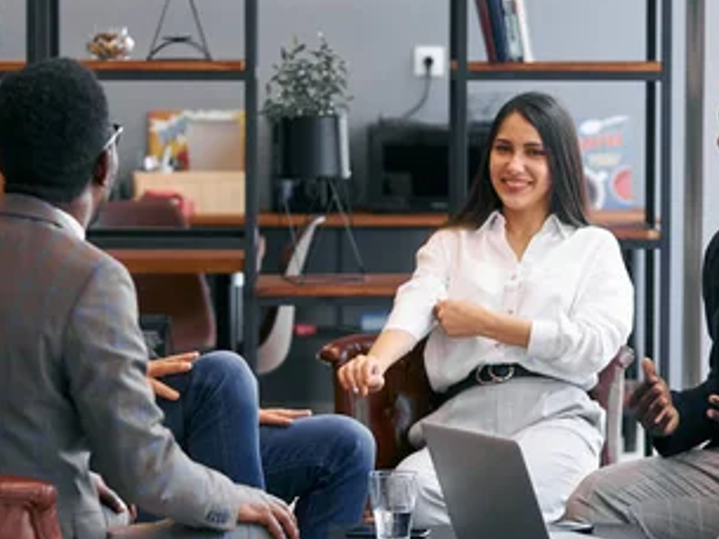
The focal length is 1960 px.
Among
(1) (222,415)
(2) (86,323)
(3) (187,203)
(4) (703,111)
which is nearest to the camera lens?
(2) (86,323)

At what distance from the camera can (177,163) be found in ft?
27.1

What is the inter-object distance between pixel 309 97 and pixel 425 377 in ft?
7.98

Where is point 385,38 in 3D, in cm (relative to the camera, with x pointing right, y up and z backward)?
(11, 100, -846)

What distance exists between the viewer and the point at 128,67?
19.6 ft

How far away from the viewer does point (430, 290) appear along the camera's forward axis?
4205 mm

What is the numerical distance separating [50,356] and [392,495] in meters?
0.72

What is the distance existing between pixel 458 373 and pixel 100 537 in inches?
56.9

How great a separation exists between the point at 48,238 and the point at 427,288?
1.52 meters

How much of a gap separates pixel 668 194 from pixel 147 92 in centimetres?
314

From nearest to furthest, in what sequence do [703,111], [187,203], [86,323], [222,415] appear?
[86,323]
[222,415]
[703,111]
[187,203]

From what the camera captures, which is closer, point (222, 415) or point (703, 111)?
point (222, 415)

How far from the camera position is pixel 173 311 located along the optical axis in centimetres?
718

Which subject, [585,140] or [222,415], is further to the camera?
[585,140]

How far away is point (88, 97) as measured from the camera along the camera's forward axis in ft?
9.46

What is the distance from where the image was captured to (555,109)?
4196 mm

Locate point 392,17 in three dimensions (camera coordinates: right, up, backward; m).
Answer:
(0.14, 1.09, -8.46)

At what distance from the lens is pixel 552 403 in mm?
4136

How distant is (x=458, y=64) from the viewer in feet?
19.1

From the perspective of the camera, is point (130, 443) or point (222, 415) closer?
point (130, 443)

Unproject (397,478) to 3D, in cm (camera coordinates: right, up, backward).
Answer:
(6, -34, -322)

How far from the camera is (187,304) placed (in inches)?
283

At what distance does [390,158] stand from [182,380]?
14.3 feet
